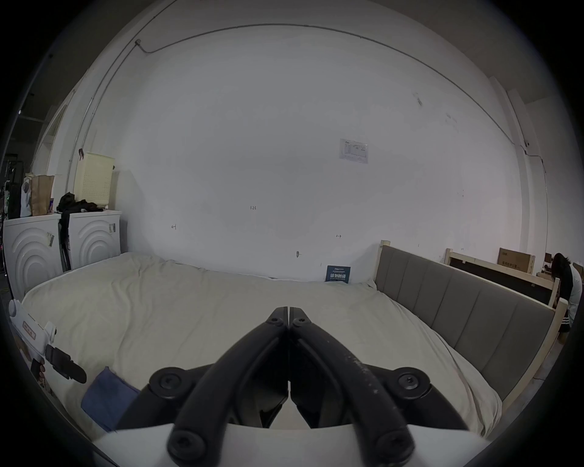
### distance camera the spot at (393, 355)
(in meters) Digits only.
0.414

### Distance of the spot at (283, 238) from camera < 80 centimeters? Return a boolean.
False

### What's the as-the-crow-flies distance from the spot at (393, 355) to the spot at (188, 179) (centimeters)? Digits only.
154.4

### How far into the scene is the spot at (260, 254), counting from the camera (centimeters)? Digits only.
116.6

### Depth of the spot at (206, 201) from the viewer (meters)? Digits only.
1.126

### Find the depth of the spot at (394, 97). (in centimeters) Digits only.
105.8

